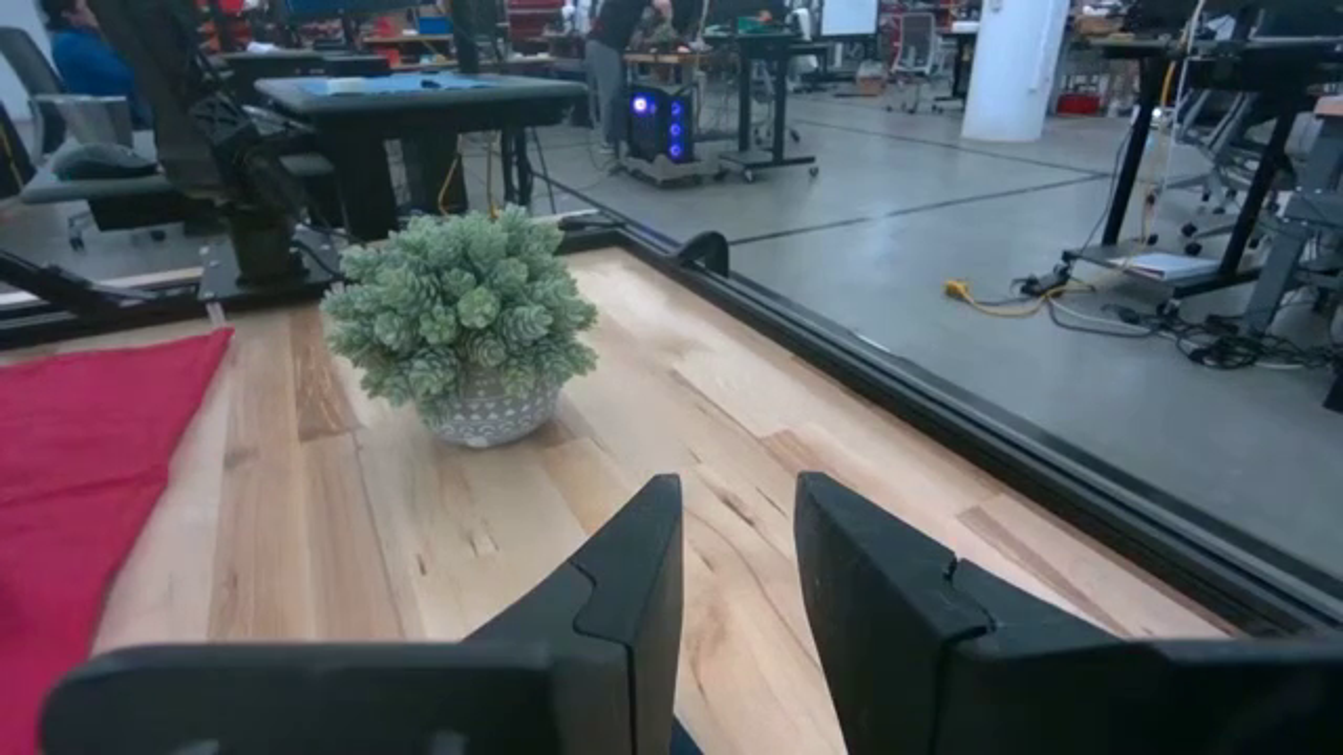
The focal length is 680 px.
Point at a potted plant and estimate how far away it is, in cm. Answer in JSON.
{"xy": [458, 311], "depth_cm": 35.3}
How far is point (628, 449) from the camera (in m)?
0.429
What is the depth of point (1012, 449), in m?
0.400
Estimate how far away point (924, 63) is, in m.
5.130
